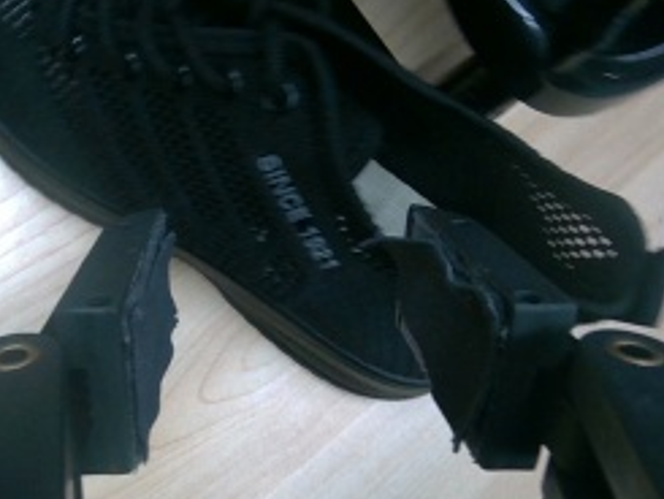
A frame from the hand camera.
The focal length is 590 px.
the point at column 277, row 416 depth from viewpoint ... 24.0 cm
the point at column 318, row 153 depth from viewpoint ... 17.8 cm
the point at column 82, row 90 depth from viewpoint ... 18.1 cm
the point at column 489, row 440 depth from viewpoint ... 8.8 cm
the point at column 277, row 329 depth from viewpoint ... 22.3 cm
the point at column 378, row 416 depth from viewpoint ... 25.4 cm
